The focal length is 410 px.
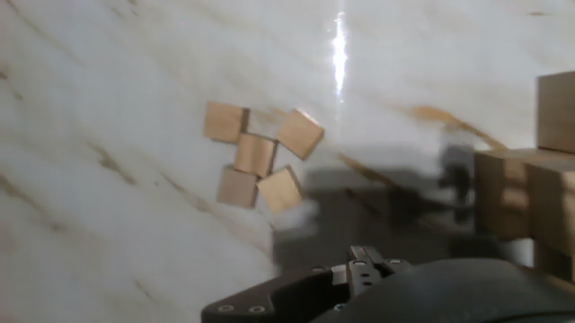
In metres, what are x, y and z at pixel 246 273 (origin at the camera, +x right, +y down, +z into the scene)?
(-0.042, 0.100, 0.370)

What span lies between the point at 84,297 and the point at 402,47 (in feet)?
1.205

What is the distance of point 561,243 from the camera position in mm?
246

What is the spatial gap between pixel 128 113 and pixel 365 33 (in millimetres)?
219

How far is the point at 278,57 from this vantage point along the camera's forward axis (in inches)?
13.76

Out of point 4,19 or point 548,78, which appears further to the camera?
point 4,19

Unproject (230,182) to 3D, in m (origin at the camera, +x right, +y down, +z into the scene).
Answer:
(-0.052, 0.016, 0.333)

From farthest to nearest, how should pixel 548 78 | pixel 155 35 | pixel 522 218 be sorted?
pixel 155 35
pixel 548 78
pixel 522 218

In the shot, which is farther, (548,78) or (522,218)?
(548,78)

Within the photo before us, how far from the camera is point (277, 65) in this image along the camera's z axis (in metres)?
0.350

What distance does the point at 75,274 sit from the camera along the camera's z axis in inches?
15.08

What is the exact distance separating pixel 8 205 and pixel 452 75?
1.369 feet

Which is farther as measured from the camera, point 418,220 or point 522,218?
point 418,220

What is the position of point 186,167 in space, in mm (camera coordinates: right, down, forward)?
(-96, 4, 365)

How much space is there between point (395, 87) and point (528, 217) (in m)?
0.141

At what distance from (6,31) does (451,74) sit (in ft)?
1.292

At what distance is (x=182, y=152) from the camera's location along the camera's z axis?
1.194ft

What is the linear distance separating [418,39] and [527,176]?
13.9 cm

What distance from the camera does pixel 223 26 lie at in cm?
35.0

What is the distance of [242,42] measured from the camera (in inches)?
13.80

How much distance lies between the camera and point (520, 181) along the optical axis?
0.925 feet

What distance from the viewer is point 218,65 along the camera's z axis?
0.354 meters

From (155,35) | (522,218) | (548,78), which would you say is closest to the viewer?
(522,218)
